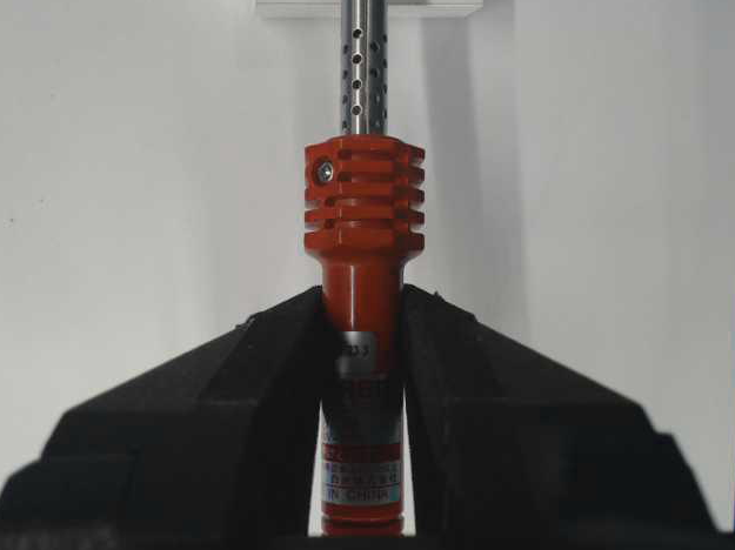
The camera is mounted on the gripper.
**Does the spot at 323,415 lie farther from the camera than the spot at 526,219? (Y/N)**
N.

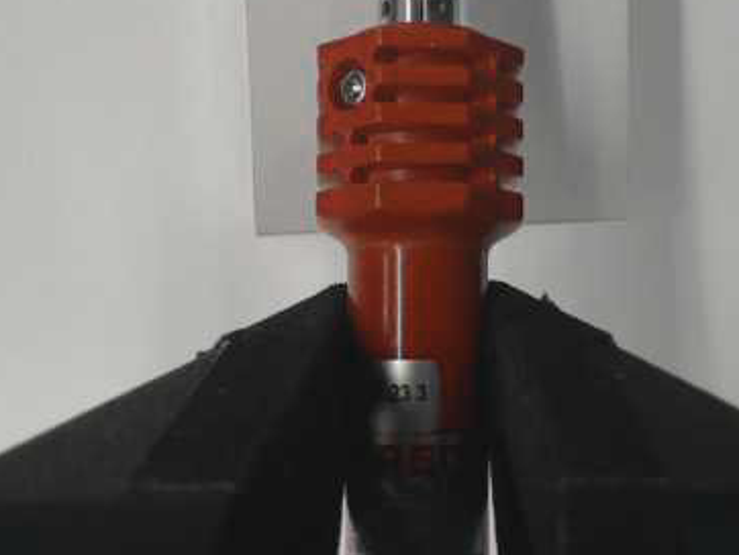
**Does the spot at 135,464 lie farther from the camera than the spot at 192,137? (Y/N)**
N.

